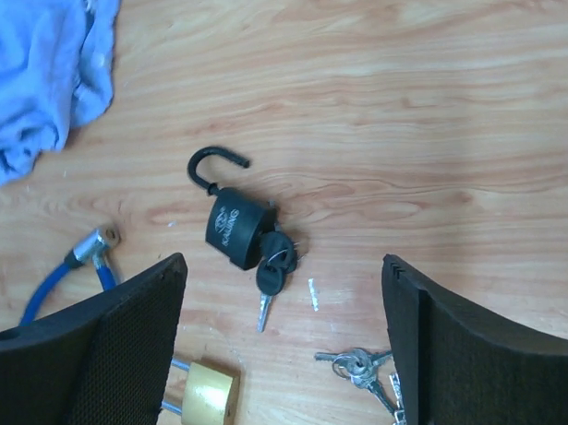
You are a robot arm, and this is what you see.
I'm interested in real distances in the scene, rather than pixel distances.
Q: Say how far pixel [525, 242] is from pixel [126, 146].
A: It's about 375 millimetres.
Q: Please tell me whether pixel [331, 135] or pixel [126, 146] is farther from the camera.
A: I'd go with pixel [126, 146].
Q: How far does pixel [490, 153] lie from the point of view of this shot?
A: Depth: 271 millimetres.
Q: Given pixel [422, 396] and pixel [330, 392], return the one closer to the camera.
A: That would be pixel [422, 396].
